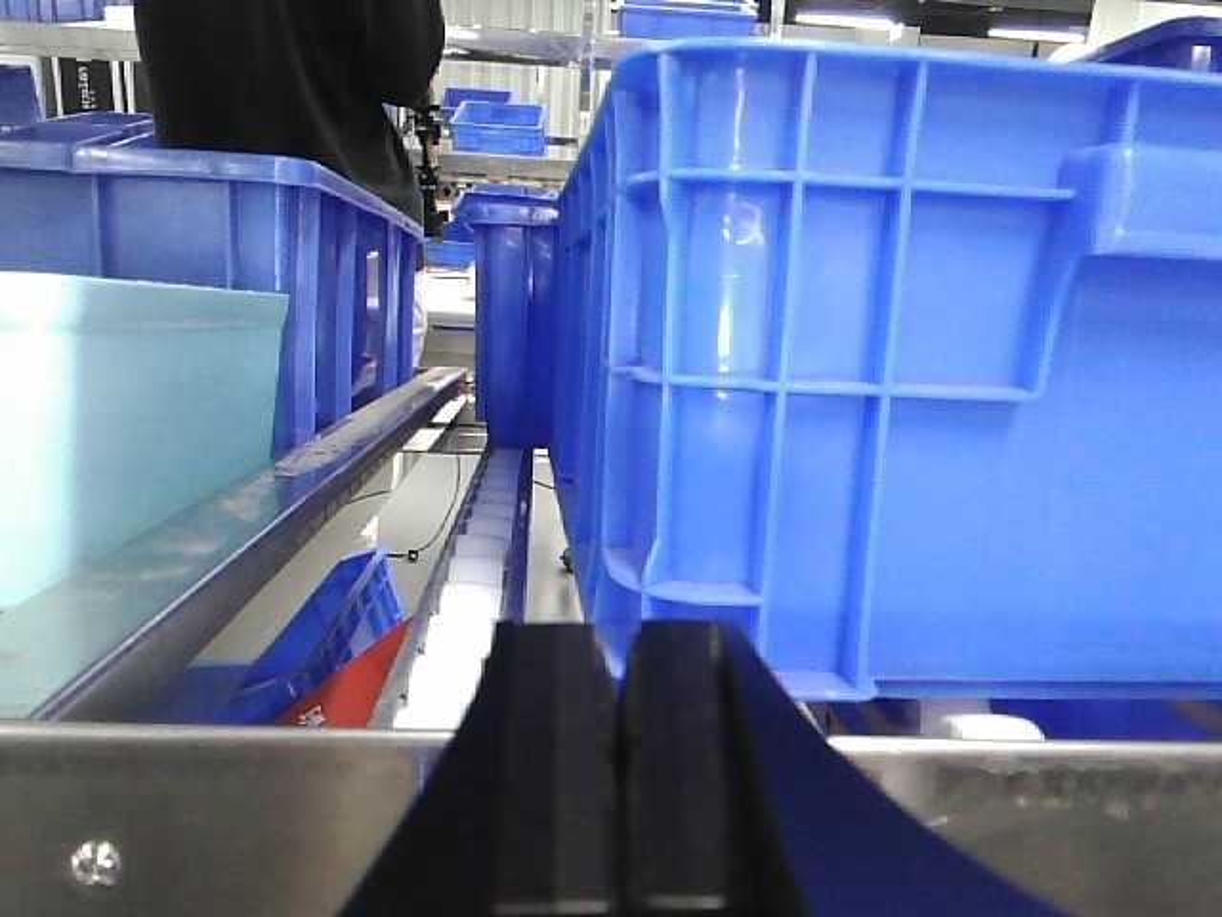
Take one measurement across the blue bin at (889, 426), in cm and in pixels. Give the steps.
True span ≈ 18.0 cm
Edges: (889, 50), (889, 694)
Span in pixels = 694 − 50 = 644 px
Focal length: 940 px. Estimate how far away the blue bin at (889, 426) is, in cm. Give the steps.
Distance from the camera = focal length × true span / span in pixels = 940 × 18.0 / 644 = 26.3 cm
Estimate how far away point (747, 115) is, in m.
0.241
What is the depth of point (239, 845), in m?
0.193
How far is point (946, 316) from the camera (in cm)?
25.5
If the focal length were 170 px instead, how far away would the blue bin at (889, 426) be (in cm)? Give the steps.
Distance from the camera = focal length × true span / span in pixels = 170 × 18.0 / 644 = 4.8 cm
